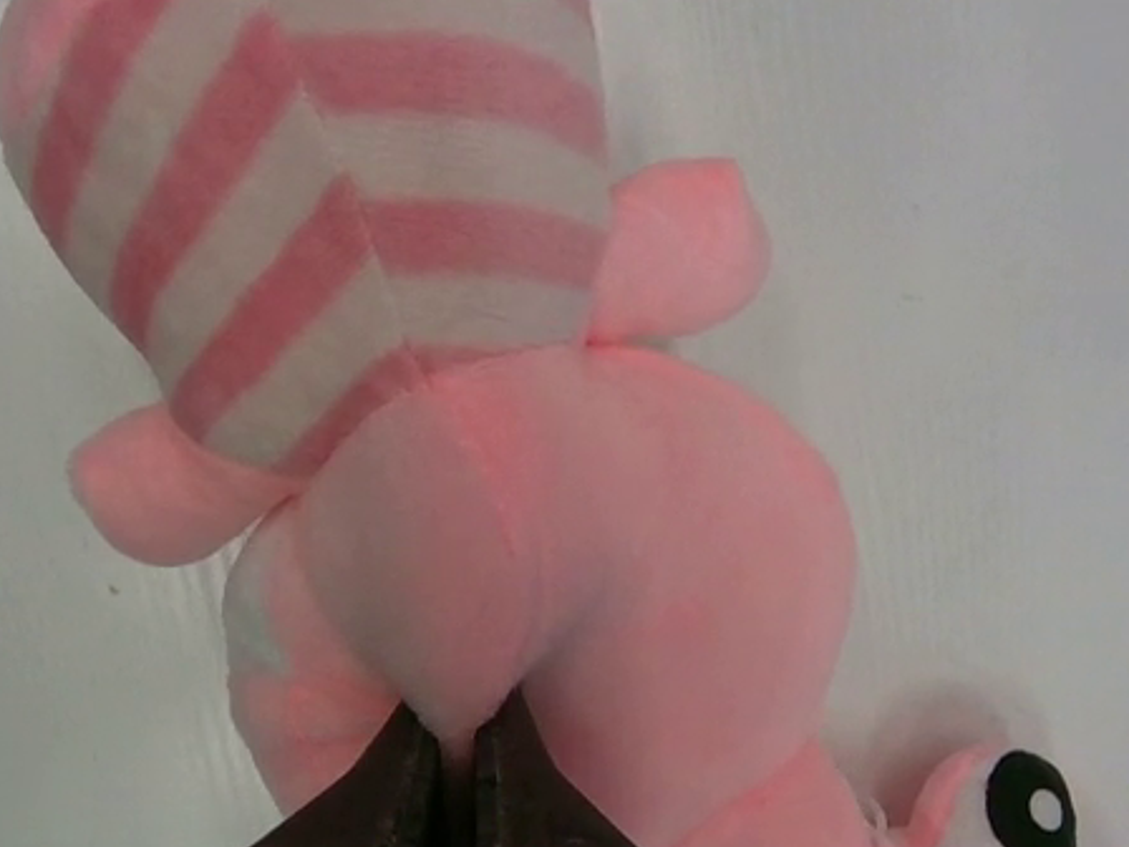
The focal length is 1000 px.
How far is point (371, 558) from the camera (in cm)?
13.2
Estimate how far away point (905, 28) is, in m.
0.225
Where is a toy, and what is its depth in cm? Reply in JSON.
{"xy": [321, 177], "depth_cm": 12.2}
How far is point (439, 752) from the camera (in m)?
0.114
